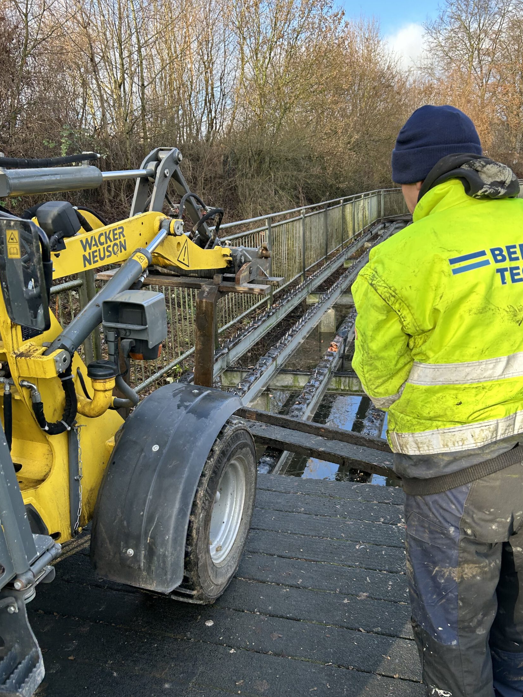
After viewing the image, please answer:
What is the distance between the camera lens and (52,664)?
7.91ft

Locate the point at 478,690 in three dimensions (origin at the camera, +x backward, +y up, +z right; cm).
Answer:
(-185, -112, 71)

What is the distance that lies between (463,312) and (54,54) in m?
10.9

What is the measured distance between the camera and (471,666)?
1.84 metres

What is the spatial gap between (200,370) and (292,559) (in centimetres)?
235

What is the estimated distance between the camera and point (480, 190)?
5.66 ft

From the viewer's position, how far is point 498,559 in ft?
6.08

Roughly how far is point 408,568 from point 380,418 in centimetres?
582

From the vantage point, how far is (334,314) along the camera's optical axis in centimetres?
1249

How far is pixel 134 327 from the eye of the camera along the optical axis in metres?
2.43

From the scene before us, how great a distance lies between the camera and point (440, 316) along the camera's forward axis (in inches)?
67.2

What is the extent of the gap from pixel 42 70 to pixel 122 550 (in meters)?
9.94

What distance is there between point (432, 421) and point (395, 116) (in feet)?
103

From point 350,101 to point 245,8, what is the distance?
30.7 ft

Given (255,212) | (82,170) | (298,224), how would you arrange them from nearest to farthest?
(82,170), (298,224), (255,212)

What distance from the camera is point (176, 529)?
2358 mm

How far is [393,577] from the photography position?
300 cm

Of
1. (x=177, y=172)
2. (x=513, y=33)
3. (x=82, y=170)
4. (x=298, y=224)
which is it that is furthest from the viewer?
(x=513, y=33)

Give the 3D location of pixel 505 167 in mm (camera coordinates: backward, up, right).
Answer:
(-1765, 559, 755)

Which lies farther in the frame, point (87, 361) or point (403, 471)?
point (87, 361)

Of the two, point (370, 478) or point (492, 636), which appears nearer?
point (492, 636)

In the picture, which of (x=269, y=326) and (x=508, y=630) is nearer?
(x=508, y=630)

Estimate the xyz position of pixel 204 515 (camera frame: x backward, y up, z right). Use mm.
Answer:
(-2532, -751, -255)
